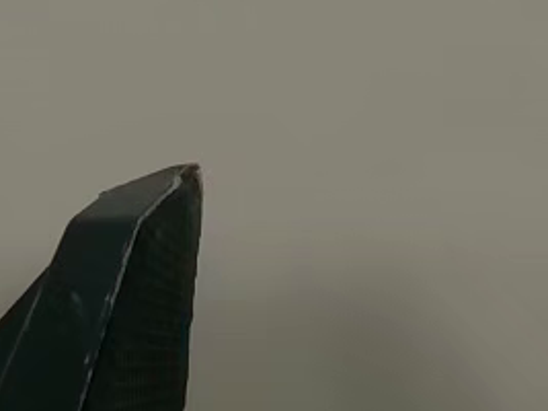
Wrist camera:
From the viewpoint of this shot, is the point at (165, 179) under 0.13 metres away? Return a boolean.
True
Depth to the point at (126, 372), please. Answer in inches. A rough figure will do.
3 inches
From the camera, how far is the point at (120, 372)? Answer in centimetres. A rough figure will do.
7 centimetres
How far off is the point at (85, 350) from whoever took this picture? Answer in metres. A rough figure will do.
0.07 metres
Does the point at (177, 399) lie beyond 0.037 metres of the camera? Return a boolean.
True
